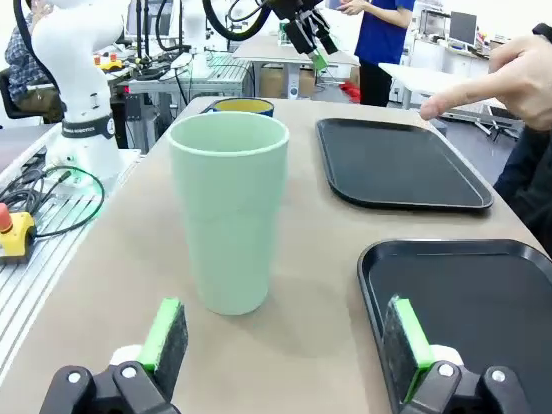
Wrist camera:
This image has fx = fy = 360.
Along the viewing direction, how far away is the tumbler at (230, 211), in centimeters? 24.3 centimeters
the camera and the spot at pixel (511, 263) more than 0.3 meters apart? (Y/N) Y
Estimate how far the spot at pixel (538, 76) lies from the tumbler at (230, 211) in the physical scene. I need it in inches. 10.8 inches
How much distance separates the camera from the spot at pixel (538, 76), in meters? 0.231 meters
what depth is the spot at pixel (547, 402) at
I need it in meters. 0.210 meters
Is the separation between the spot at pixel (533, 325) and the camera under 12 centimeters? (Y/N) N
